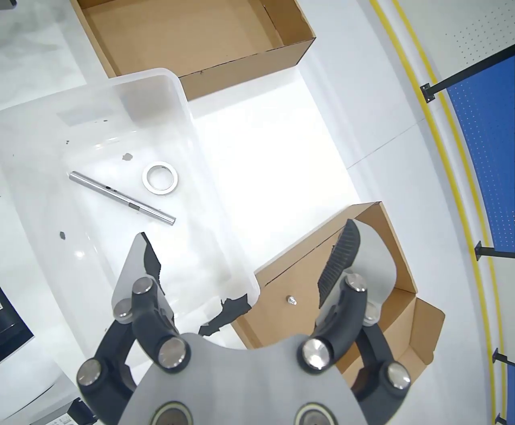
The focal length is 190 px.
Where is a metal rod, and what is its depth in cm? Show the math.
Position in the image: (77, 177)
Edges: (69, 173), (174, 222)
Span in the image = √((174 - 69)² + (222 - 173)²) = 116 px
True span ≈ 15.9 cm
Distance = focal length · true span / span in the image = 190 · 15.9 / 116 = 26.0 cm
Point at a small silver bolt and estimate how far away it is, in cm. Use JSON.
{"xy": [88, 374], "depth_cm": 6.3}
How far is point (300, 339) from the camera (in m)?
0.060
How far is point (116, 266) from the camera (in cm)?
28.1
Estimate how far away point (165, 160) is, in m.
0.305
